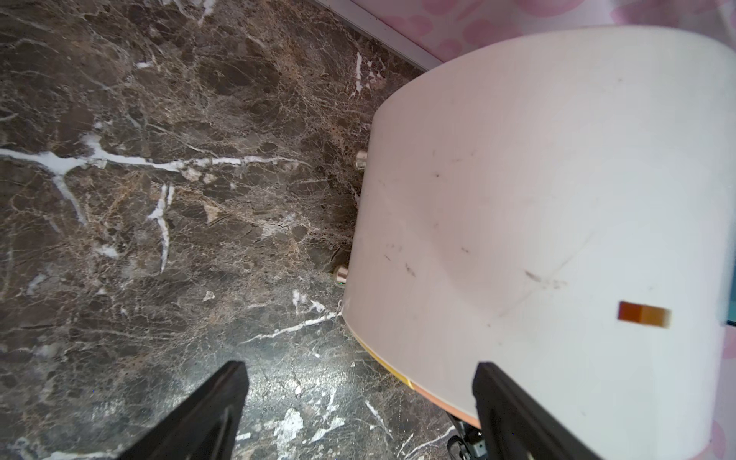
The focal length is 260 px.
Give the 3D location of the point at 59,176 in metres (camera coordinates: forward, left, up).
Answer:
(0.192, 0.225, 0.037)

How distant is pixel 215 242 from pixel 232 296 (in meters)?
0.053

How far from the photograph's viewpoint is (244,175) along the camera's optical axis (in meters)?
0.249

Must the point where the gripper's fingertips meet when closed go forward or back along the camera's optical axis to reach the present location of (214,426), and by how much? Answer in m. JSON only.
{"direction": "back", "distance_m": 0.019}

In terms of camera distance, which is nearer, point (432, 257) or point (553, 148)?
point (553, 148)

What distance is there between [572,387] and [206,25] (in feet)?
1.097

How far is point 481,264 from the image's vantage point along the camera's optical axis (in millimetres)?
118

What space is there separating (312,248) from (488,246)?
20.4cm

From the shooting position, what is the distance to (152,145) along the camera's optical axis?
8.48 inches

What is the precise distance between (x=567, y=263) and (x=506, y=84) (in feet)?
0.262

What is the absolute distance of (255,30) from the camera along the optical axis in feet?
0.792

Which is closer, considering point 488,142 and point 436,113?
point 488,142

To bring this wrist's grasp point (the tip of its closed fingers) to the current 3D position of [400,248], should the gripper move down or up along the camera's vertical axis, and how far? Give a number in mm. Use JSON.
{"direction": "up", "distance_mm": 40}

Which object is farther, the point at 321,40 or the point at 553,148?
the point at 321,40

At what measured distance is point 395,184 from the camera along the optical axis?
15.8 centimetres

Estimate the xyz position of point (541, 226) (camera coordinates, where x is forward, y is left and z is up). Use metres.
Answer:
(0.107, -0.075, 0.001)

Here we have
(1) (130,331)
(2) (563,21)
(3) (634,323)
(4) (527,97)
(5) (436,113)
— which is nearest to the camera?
(3) (634,323)

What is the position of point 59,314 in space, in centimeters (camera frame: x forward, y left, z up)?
(20.0, 23.4, -6.2)

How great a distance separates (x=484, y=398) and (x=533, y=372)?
0.029 meters

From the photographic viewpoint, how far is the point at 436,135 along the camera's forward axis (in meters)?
0.141

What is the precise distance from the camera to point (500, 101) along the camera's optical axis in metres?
0.121

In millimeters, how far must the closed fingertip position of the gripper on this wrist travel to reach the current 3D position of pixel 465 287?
62

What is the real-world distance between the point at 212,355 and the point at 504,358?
0.259 metres

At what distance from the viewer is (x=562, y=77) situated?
0.360 feet

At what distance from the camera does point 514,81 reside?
0.119 metres

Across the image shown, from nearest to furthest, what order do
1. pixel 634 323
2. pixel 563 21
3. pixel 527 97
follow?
pixel 634 323 < pixel 527 97 < pixel 563 21

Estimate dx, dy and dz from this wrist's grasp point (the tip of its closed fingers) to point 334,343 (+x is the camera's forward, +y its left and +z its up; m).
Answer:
(0.218, 0.031, -0.079)
